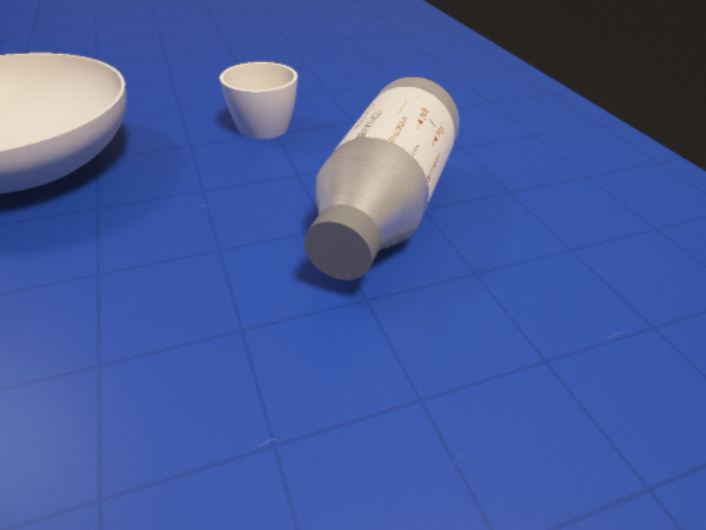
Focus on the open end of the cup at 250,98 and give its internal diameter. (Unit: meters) 0.045
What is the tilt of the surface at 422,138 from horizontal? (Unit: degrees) 39
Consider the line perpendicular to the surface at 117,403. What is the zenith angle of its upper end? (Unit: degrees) 0
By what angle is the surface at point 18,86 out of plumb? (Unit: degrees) 33
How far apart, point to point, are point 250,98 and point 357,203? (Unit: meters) 0.141
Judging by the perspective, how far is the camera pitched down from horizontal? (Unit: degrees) 41
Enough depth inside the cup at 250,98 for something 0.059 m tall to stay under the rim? No.
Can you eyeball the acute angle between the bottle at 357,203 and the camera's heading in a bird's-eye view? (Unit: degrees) 18
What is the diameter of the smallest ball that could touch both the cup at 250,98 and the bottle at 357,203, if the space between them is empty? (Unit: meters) 0.055
